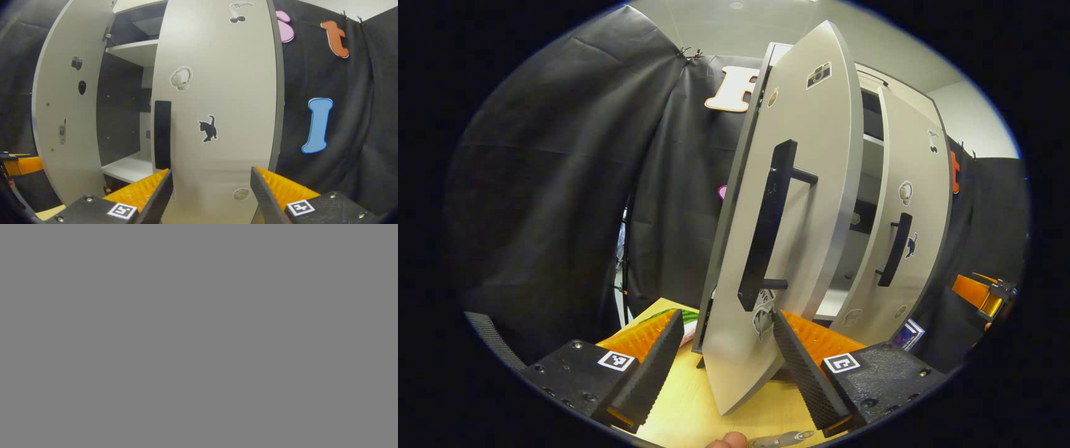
The depth of the cabinet shelf at (131, 167) is 481 millimeters.
The spot at pixel (238, 143) sits 290 millimeters from the camera.
When the spot at pixel (188, 142) and the spot at pixel (145, 199) are compared by camera distance, the farther is the spot at pixel (188, 142).
The range from the camera to the spot at pixel (305, 26) is 523 millimeters.
The estimated depth of the spot at pixel (167, 38) from the camera is 294 millimeters.
The cabinet shelf at (131, 167) and the spot at pixel (188, 142) are 322 millimeters apart.
